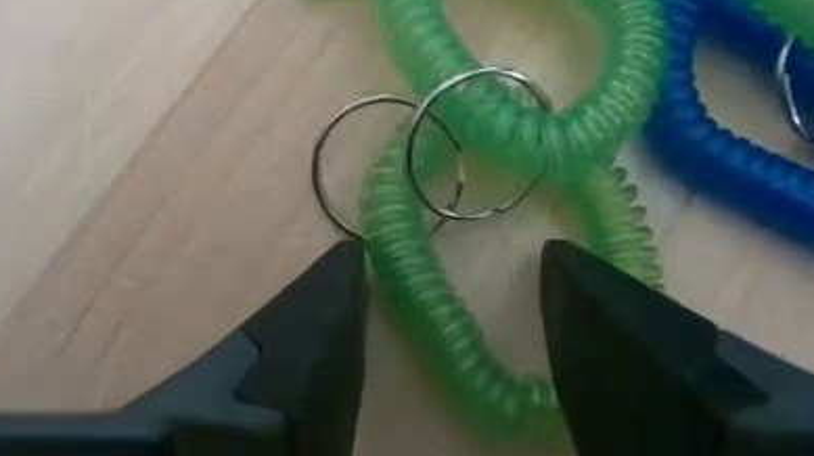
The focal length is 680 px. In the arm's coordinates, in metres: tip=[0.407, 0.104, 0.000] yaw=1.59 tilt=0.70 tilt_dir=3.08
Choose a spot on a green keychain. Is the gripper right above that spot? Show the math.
Green keychain: at (430, 281)
Where the gripper would land: (443, 282)
Error right in the image ≈ -0.003 m
Error up in the image ≈ 0.000 m
Image right, in the arm's axes = (cos(yaw), sin(yaw)) = (cos(1.59), sin(1.59)) = (-0.019, 1.000)
Image up, in the arm's axes = (-sin(yaw), cos(yaw)) = (-1.000, -0.019)
Move = error right · image right + error up · image up = -0.003 · (-0.019, 1.000) + 0.000 · (-1.000, -0.019) = (0.000, -0.003) m
Goal = tip + move = (0.407, 0.104) + (0.000, -0.003) = (0.407, 0.101) m
Length of the move = √(0.000² + (-0.003)²) = 0.003 m
Lined up (within 0.02 m)? 0.003 < 0.02, so yes
